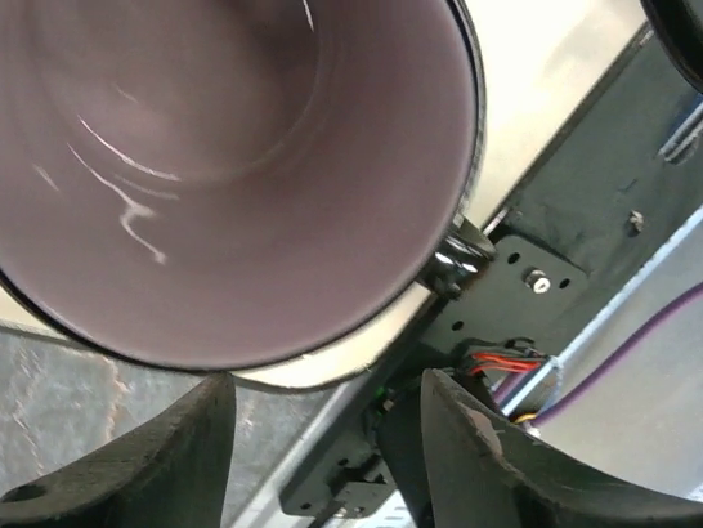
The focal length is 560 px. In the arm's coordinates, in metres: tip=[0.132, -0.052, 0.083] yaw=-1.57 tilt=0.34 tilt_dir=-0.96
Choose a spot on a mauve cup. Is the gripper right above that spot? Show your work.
Mauve cup: at (209, 153)
Spot straight below the gripper: (268, 238)
Gap right in the picture ≈ -0.017 m
Gap up in the picture ≈ 0.036 m
Picture right, in the arm's axes = (cos(yaw), sin(yaw)) = (cos(-1.57), sin(-1.57)) = (0.001, -1.000)
Picture up, in the arm's axes = (-sin(yaw), cos(yaw)) = (1.000, 0.001)
Move = gap right · picture right + gap up · picture up = -0.017 · (0.001, -1.000) + 0.036 · (1.000, 0.001) = (0.036, 0.017) m
Target = tip + move = (0.132, -0.052) + (0.036, 0.017) = (0.168, -0.035) m
Distance to move = √(0.036² + 0.017²) = 0.040 m
Lined up (within 0.02 m)? 0.040 ≥ 0.02, so no
